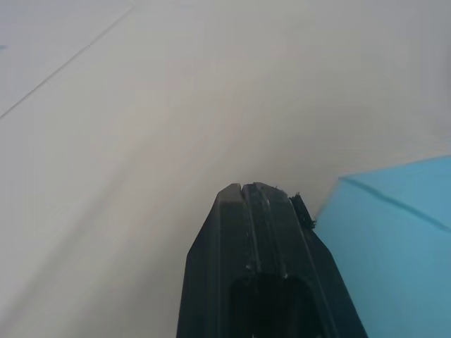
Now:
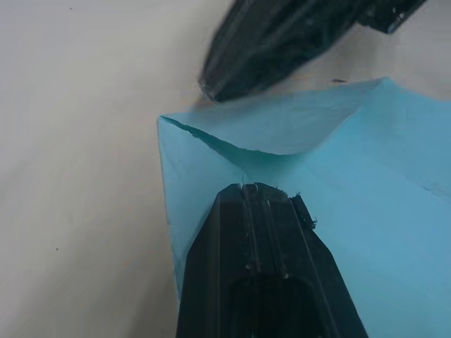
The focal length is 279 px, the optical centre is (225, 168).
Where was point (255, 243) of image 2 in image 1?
on the gripper
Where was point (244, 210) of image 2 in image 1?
on the gripper
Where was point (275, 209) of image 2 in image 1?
on the gripper
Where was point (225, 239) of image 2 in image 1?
on the gripper
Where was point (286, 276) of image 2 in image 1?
on the gripper
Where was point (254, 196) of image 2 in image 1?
on the gripper
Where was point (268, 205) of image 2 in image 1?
on the gripper
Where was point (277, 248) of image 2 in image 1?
on the gripper
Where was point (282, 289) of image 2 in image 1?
on the gripper
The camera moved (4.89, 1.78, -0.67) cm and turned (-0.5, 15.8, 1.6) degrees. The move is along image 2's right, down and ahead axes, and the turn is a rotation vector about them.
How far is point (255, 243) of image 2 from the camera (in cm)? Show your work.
In image 1: it moves with the camera, so can't triangulate
Depth by eye ≈ 6.2 cm
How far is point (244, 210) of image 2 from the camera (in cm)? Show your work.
In image 1: it moves with the camera, so can't triangulate
Depth by eye ≈ 7.0 cm
